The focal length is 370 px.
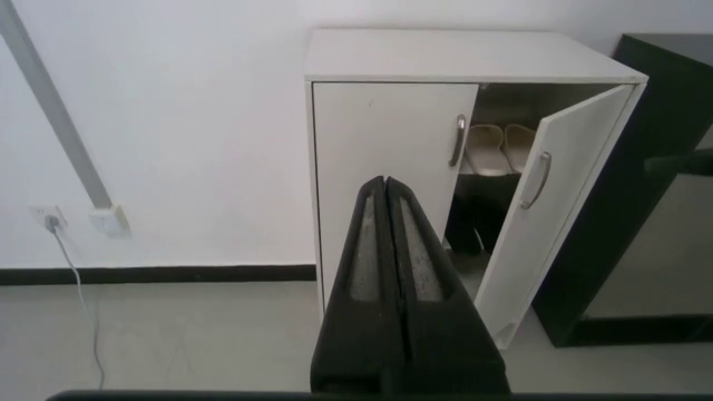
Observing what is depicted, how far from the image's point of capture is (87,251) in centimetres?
102.2

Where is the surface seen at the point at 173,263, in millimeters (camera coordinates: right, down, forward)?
(-540, 173, 1069)

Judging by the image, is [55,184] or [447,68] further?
[55,184]

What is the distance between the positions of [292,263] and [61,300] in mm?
684

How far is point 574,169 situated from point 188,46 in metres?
0.726

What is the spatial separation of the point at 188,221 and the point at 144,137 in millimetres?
254

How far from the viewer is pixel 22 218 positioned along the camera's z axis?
0.940 m

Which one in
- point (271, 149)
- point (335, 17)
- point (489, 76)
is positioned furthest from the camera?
point (271, 149)

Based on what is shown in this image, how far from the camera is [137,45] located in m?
0.694

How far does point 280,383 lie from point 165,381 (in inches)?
11.53

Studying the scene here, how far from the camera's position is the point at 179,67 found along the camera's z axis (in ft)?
2.374

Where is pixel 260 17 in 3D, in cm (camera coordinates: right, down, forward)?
(-18.0, -35.0, 67.8)

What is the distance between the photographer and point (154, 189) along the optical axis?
2.964ft

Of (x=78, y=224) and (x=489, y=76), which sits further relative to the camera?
(x=78, y=224)

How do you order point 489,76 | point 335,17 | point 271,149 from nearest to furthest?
point 489,76
point 335,17
point 271,149

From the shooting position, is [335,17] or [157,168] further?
[157,168]

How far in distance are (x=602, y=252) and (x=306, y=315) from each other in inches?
30.09

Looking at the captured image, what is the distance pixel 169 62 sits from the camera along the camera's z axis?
0.718m

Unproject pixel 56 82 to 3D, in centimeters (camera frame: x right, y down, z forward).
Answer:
(-60.3, -24.4, 72.6)

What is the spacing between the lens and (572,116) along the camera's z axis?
459 millimetres

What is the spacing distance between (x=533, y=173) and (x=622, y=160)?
41.5 centimetres

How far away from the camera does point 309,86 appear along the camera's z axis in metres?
0.479

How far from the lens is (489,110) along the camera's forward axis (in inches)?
32.38
